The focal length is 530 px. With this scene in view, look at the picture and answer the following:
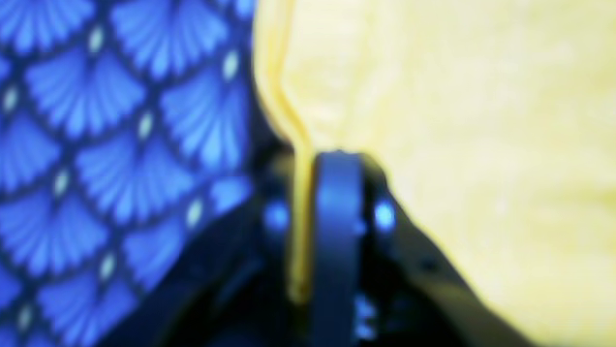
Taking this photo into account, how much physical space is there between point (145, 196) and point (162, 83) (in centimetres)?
2.9

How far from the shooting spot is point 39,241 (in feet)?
0.461

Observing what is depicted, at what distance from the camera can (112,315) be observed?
13.7 centimetres

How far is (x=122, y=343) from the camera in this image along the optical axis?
0.067 m

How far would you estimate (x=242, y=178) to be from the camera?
5.29 inches

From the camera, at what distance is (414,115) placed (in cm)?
12.8

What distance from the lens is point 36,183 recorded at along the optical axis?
14.1 cm

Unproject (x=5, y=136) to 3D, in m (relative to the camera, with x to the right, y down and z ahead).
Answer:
(-0.081, -0.010, 0.143)

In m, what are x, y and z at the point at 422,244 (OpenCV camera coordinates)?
(0.021, 0.013, 0.095)

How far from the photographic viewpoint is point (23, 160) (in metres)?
0.142

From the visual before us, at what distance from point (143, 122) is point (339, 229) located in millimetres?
67

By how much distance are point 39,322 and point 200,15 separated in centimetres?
9.2

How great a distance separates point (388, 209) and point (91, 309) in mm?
87

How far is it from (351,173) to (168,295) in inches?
1.66

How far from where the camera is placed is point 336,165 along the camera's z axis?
10.3cm

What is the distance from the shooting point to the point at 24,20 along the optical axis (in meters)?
0.143

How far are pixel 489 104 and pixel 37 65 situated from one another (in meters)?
0.117

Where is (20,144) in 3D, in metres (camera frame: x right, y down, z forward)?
(-0.077, -0.007, 0.142)
